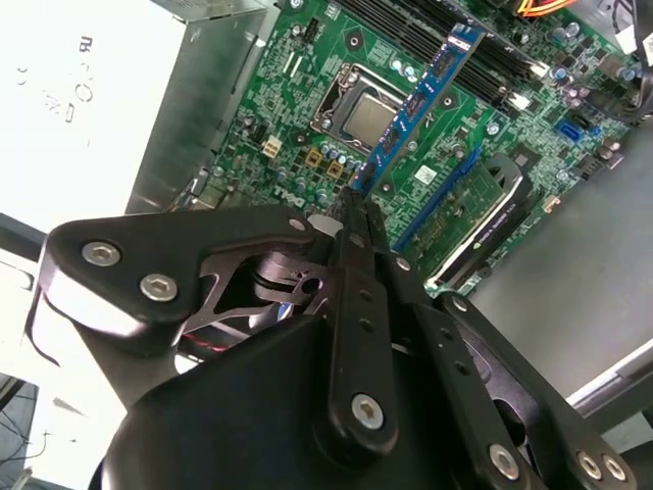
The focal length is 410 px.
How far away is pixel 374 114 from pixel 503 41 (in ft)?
0.289

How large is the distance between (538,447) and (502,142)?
9.58 inches

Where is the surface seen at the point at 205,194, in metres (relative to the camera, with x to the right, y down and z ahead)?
(-0.093, -0.037, 0.314)

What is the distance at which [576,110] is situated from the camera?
0.269 metres

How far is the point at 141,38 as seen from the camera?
137mm

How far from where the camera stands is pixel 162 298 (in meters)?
0.072

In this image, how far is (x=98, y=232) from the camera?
0.079m

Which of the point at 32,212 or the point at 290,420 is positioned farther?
the point at 32,212

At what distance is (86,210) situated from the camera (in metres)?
0.175

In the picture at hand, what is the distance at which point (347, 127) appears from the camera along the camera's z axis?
0.933ft

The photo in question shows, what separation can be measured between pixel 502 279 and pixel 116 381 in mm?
321

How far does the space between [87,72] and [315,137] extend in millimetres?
171

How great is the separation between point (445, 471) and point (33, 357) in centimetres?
8.6

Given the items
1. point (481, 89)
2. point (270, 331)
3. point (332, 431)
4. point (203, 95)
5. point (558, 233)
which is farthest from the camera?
point (558, 233)

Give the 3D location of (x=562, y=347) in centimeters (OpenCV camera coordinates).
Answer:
(14.8, 6.6, 25.0)

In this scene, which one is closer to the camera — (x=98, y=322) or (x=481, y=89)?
(x=98, y=322)

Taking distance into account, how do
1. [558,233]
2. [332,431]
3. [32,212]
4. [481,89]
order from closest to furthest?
[332,431] → [32,212] → [481,89] → [558,233]

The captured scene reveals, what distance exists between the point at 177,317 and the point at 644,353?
0.210 m

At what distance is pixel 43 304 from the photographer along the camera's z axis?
7.5 cm

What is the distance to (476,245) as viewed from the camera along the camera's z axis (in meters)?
0.254

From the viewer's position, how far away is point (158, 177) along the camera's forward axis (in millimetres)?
202

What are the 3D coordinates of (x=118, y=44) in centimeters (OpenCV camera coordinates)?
(-7.2, -6.8, 13.9)

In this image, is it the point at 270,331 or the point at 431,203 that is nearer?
the point at 270,331
